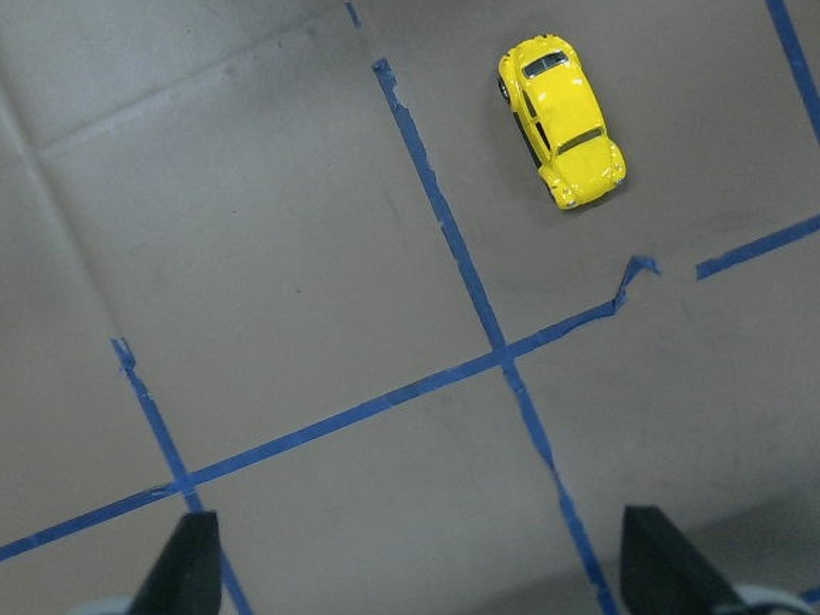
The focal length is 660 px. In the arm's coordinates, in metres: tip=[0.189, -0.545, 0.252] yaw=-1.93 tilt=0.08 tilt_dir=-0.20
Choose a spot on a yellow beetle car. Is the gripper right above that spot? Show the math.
Yellow beetle car: at (543, 84)
Going straight down, the gripper lands at: (394, 374)
Gap right in the image: about 0.086 m
Gap up in the image: about 0.167 m
Image right, in the arm's axes = (cos(yaw), sin(yaw)) = (cos(-1.93), sin(-1.93)) = (-0.352, -0.936)
Image up, in the arm's axes = (-sin(yaw), cos(yaw)) = (0.936, -0.352)
Move = gap right * image right + gap up * image up = 0.086 * (-0.352, -0.936) + 0.167 * (0.936, -0.352) = (0.126, -0.139) m
New position = tip + move = (0.189, -0.545) + (0.126, -0.139) = (0.315, -0.684) m
Distance to move = sqrt(0.126^2 + (-0.139)^2) = 0.188 m
Lined up (within 0.02 m)? 0.188 >= 0.02, so no
